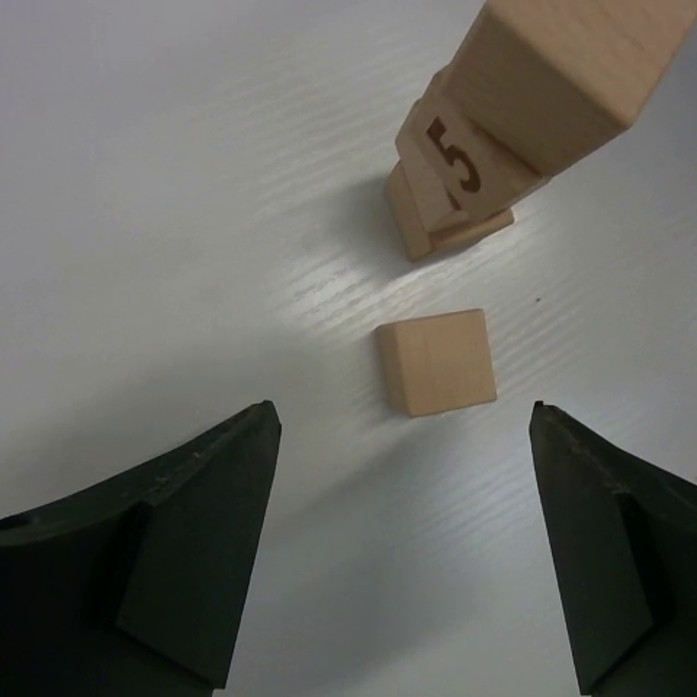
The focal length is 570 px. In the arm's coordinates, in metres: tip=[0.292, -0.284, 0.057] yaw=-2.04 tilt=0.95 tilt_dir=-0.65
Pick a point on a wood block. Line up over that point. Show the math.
Wood block: pixel (552, 76)
Spot straight below the gripper: (371, 411)
Error right in the picture ~ 0.011 m
Error up in the picture ~ 0.057 m
Picture right, in the arm's axes = (cos(yaw), sin(yaw)) = (cos(-2.04), sin(-2.04)) = (-0.452, -0.892)
Picture up, in the arm's axes = (-sin(yaw), cos(yaw)) = (0.892, -0.452)
Move = error right * picture right + error up * picture up = 0.011 * (-0.452, -0.892) + 0.057 * (0.892, -0.452) = (0.046, -0.036) m
Goal = tip + move = (0.292, -0.284) + (0.046, -0.036) = (0.338, -0.320) m
Length of the move = sqrt(0.046**2 + (-0.036)**2) = 0.058 m
Lined up before moving (within 0.02 m)? 0.058 >= 0.02, so no
